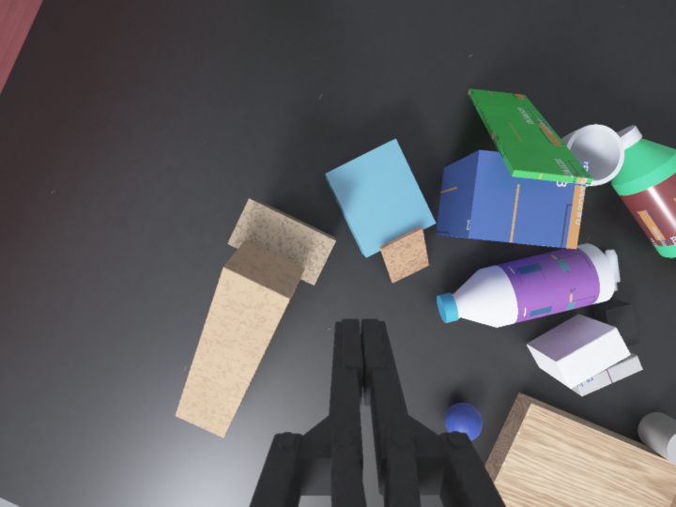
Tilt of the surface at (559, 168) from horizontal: 53°
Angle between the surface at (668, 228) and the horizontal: 56°
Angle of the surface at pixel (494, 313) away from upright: 54°
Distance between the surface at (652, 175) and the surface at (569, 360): 201mm
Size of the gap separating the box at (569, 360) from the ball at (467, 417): 89mm
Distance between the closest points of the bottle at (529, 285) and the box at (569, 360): 20mm
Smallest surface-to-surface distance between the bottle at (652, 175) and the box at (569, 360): 102mm
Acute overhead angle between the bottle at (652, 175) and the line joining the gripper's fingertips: 53°
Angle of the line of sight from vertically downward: 4°
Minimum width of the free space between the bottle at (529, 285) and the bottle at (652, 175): 62mm
